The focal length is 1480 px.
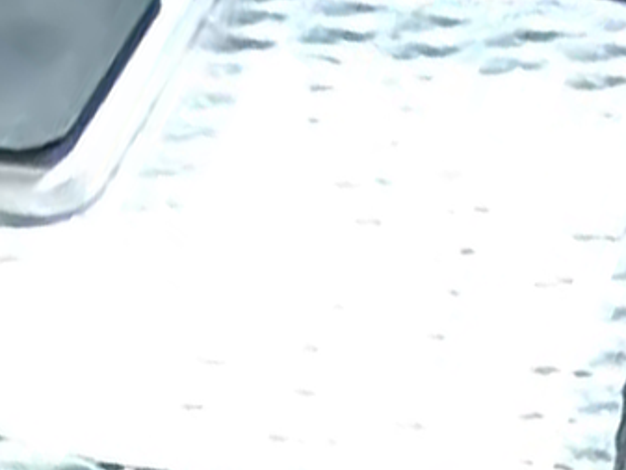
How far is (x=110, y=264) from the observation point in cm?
63.6

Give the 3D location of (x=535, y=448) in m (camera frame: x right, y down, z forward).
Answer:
(0.081, 0.078, 0.534)

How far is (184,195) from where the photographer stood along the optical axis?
0.663 meters

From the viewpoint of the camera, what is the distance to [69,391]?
595 millimetres

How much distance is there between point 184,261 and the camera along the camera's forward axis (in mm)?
633

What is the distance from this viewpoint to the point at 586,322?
1.858ft

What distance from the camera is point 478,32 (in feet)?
2.317

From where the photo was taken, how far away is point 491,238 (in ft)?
2.005

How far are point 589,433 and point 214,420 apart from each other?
0.144 m

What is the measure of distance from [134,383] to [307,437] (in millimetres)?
81

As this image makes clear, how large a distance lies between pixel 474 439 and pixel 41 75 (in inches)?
10.56

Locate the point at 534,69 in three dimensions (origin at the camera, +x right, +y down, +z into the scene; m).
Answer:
(0.101, -0.076, 0.673)

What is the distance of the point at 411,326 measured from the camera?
1.933ft

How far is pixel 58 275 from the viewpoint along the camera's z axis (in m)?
0.639

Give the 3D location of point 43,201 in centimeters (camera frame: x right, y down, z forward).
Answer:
(-11.5, -1.4, 65.4)

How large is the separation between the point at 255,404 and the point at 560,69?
0.713ft
